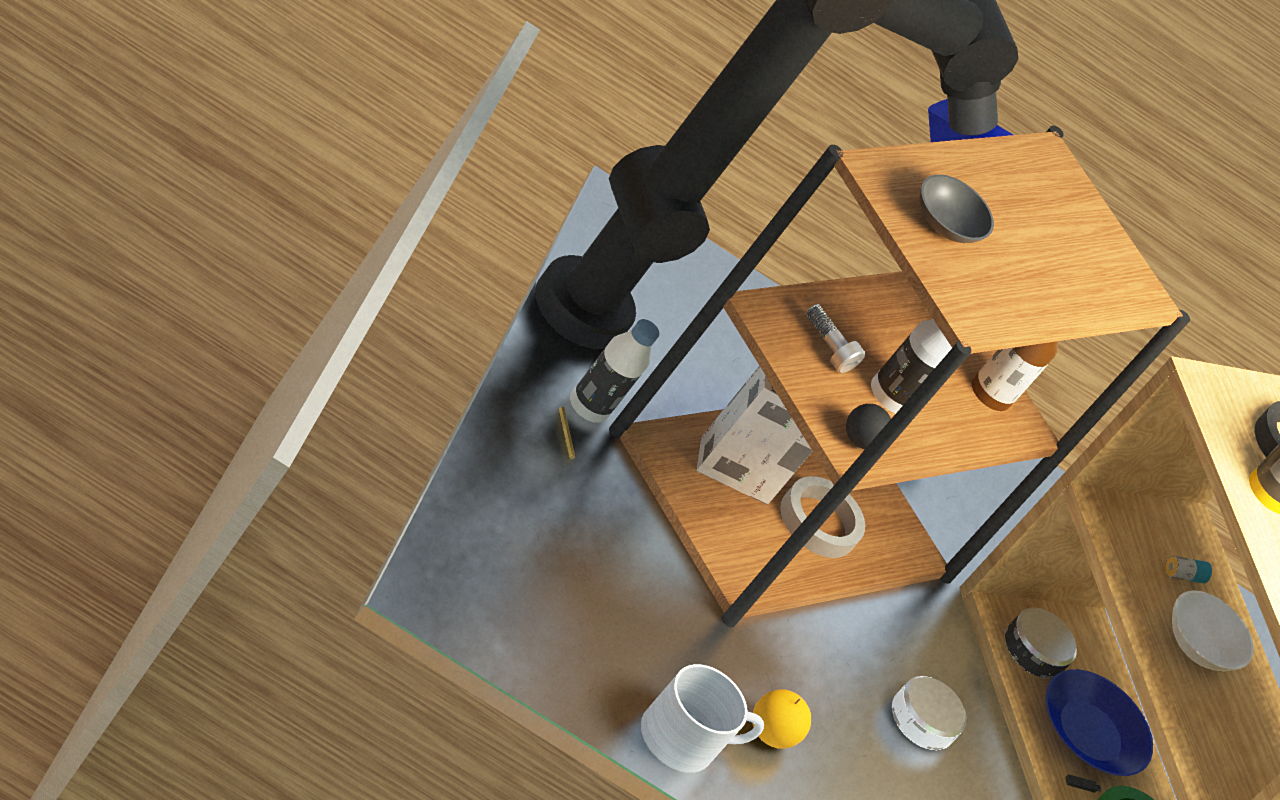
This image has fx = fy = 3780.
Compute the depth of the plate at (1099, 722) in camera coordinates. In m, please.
4.51 meters
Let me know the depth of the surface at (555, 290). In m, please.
4.49 meters
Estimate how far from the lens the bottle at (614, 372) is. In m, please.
4.37 meters
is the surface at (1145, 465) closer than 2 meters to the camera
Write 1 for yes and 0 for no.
0
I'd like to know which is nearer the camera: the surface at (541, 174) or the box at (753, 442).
the box at (753, 442)
